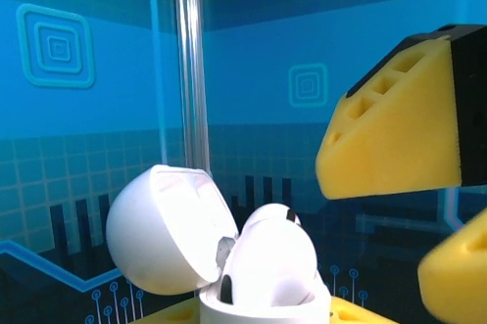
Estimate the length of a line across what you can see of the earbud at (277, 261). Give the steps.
True size ≈ 1.5 cm
Edge pixels: (226, 261), (316, 261)
Size in the image = 316 - 226 = 90 px
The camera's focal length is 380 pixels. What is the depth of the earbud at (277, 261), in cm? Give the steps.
Depth = focal length * true size / size in the image = 380 * 1.5 / 90 = 6.3 cm
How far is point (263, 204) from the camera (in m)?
0.782
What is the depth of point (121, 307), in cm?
70.5
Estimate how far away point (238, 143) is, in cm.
78.9
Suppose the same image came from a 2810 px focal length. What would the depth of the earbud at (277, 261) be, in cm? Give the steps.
Depth = focal length * true size / size in the image = 2810 * 1.5 / 90 = 46.8 cm
